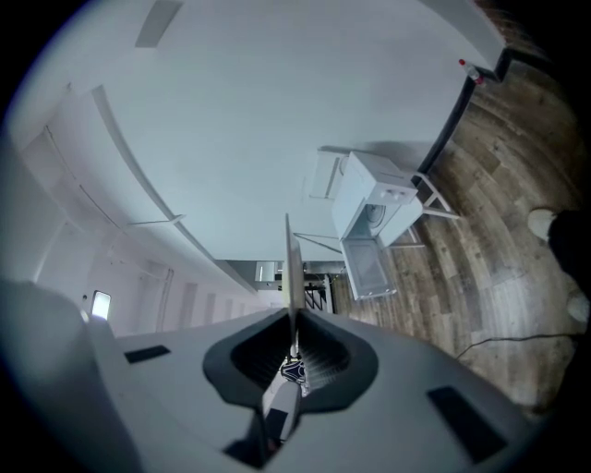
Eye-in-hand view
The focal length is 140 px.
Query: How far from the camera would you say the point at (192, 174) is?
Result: About 30.2 inches
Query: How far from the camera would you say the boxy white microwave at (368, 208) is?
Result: About 33.0 inches
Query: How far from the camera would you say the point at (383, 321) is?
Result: About 46.0 inches
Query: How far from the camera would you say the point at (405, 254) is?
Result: About 40.0 inches
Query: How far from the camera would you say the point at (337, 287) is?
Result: About 99.0 inches
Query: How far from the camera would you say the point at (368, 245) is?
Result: About 31.9 inches
